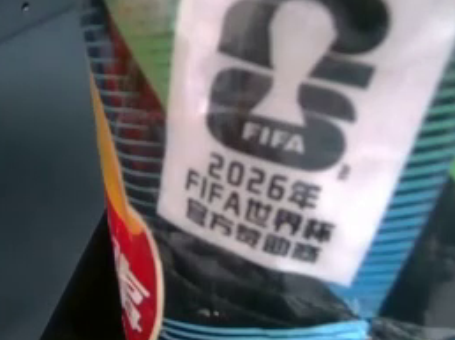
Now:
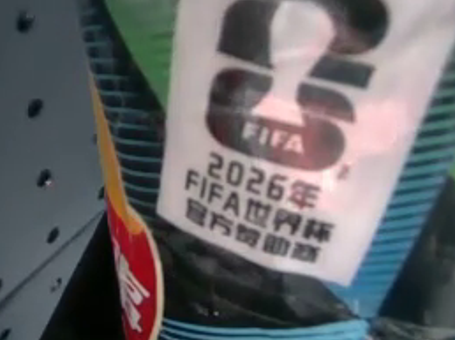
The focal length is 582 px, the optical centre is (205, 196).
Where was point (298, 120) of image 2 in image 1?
moved
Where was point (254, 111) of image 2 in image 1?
moved
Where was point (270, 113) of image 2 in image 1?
moved
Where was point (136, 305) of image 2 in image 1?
on the gripper
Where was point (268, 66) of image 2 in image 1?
moved
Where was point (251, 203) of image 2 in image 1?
moved
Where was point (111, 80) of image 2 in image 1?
on the gripper
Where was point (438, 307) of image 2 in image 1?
on the gripper
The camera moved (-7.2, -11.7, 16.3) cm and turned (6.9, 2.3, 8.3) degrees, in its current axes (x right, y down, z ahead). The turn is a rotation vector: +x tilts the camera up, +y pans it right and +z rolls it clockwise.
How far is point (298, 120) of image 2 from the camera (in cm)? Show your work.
Same point in image 1: it moved, so can't triangulate
Depth: about 4.4 cm
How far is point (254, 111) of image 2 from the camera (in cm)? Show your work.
Same point in image 1: it moved, so can't triangulate
Depth: about 4.4 cm
